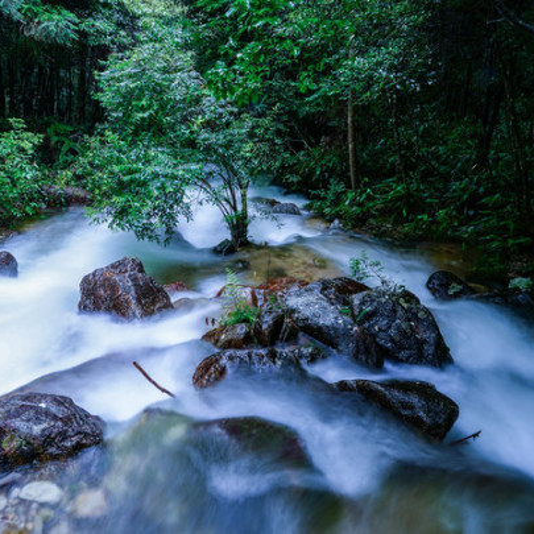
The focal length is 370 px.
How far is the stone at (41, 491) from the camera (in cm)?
280.9
